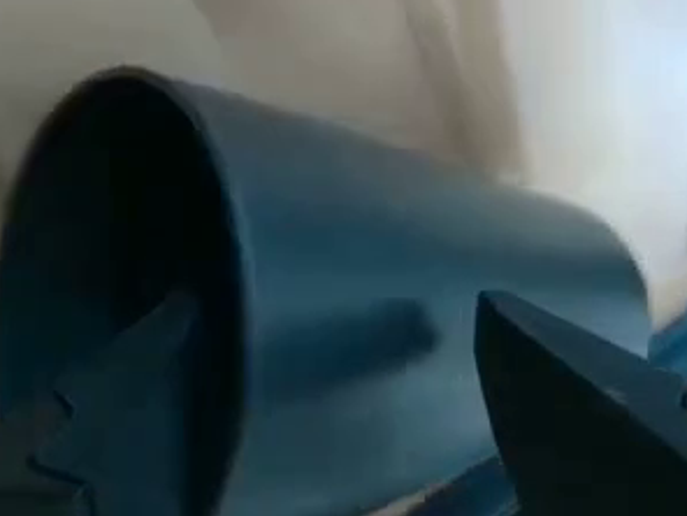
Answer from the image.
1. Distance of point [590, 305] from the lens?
Approximately 14.8 cm.
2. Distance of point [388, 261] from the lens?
Approximately 10.4 cm.
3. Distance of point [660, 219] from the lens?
Approximately 28.4 cm.
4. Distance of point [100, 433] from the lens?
Approximately 6.6 cm.
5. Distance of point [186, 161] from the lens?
Approximately 13.2 cm.
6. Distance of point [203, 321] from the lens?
Approximately 9.8 cm.
